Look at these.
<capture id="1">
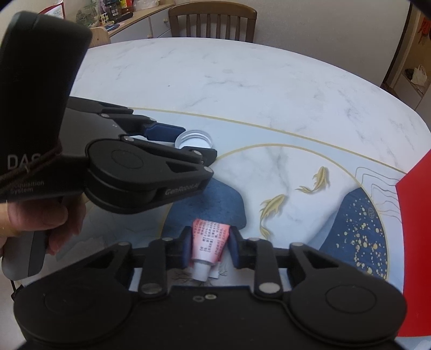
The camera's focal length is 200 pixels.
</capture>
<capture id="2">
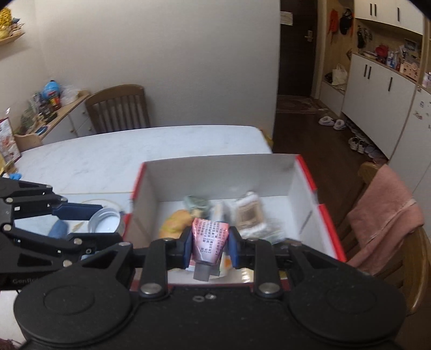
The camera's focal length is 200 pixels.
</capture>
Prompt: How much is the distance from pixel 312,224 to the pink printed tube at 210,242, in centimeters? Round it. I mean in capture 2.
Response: 21 cm

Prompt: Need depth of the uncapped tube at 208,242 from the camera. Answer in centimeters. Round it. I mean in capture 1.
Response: 13 cm

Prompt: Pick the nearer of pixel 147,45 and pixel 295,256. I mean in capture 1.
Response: pixel 295,256

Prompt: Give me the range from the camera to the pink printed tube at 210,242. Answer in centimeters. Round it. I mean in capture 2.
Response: 13 cm

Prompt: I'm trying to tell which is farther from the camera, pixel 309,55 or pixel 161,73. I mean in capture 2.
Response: pixel 309,55

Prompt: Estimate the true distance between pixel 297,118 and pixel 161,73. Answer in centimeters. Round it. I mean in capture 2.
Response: 182 cm

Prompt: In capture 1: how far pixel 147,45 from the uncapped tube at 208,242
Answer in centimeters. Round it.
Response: 52 cm

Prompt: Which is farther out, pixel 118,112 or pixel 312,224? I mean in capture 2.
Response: pixel 118,112

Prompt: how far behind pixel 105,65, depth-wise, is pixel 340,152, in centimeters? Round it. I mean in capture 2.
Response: 73 cm

